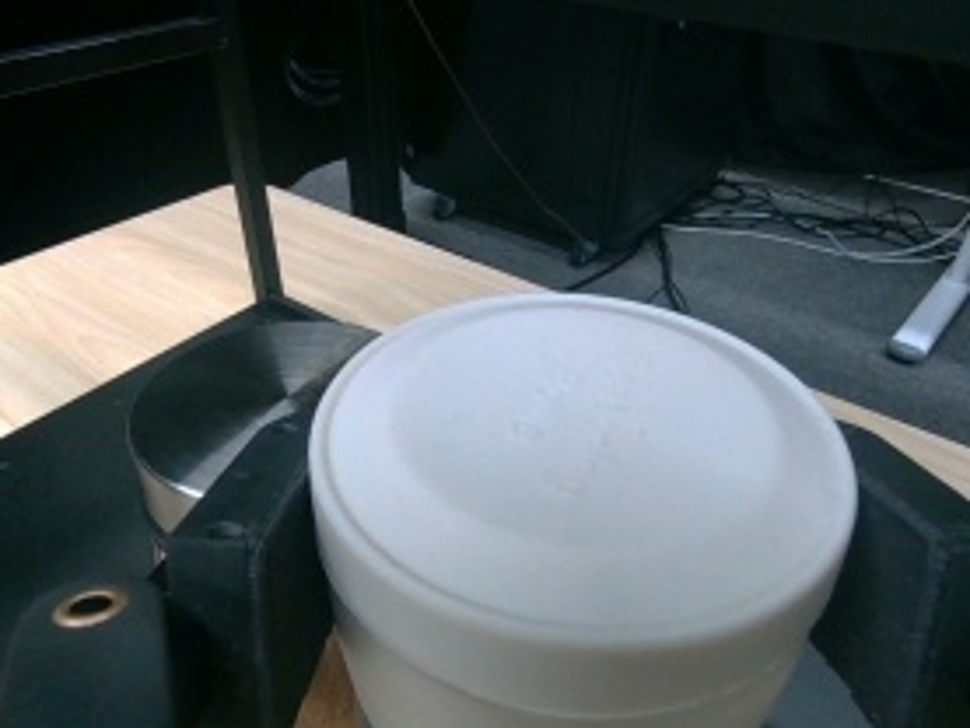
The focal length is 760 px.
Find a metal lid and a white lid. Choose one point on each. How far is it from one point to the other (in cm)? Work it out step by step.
Metal lid: at (211, 411), depth ≈ 14.6 cm
White lid: at (586, 463), depth ≈ 7.7 cm
Offset across the image ≈ 6.3 cm
Depth offset = 14.6 - 7.7 = 6.9 cm
Straight-line distance = √(offset across the image² + depth offset²) = √(6.3² + 6.9²) = 9.3 cm
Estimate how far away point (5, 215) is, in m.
1.106
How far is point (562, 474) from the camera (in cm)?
7.6
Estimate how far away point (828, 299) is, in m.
1.931
